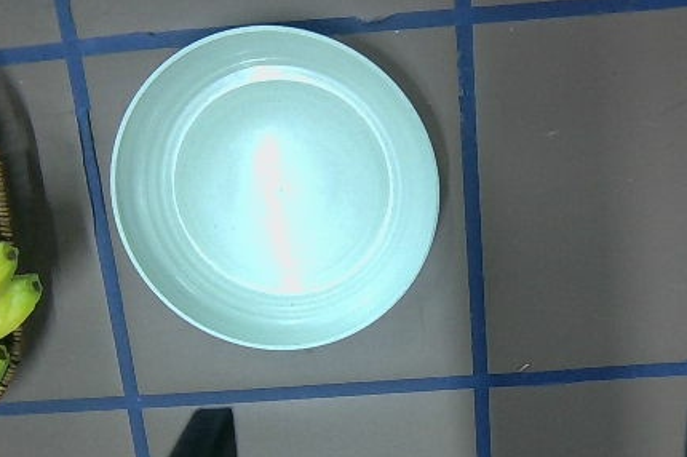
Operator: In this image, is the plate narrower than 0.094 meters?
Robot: No.
